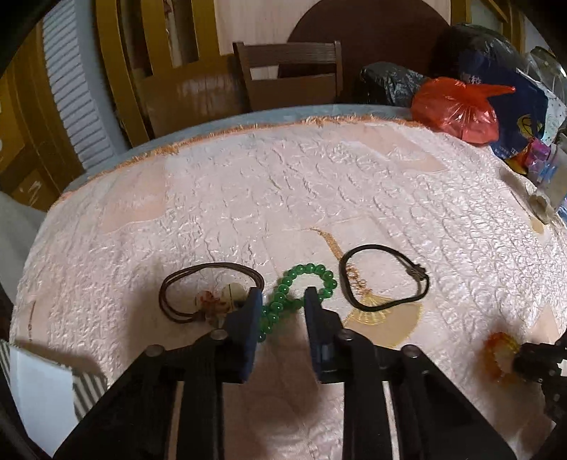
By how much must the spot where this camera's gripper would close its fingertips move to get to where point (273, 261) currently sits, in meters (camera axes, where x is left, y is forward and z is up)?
(0.008, 0.032, 0.017)

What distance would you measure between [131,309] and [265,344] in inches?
4.41

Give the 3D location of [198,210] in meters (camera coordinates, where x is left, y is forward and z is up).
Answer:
(0.084, 0.202, 0.027)

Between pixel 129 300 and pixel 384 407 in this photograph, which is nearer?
pixel 384 407

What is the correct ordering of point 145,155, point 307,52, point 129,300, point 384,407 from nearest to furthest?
1. point 384,407
2. point 129,300
3. point 145,155
4. point 307,52

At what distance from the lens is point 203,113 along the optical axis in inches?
25.30

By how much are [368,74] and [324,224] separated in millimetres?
632

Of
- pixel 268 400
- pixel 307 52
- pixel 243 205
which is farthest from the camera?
pixel 307 52

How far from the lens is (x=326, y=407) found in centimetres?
9.7

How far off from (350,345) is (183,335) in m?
0.112

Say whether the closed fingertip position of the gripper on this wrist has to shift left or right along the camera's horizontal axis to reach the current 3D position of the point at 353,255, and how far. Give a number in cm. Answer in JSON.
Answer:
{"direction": "right", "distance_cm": 5.4}

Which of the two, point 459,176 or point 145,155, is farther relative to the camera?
point 145,155

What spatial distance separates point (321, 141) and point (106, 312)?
319 millimetres

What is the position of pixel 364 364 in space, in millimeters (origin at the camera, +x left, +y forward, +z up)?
(-27, 60, -42)

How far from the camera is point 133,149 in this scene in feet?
1.091

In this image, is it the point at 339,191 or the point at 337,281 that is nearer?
the point at 337,281

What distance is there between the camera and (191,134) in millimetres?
328

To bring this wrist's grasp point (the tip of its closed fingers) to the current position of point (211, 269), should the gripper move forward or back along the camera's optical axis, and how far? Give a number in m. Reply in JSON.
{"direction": "forward", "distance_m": 0.029}

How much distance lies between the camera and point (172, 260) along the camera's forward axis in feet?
0.546

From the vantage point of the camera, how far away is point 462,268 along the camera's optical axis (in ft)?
0.480

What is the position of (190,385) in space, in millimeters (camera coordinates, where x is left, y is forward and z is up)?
(27, 47, -42)

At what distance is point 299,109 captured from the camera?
14.81 inches

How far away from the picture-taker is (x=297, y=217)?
0.190 meters

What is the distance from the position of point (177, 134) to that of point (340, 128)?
0.293 m

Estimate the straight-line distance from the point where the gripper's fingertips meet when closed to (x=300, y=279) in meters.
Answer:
0.026

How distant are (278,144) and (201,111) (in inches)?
21.96

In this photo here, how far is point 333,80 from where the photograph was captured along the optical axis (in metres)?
0.625
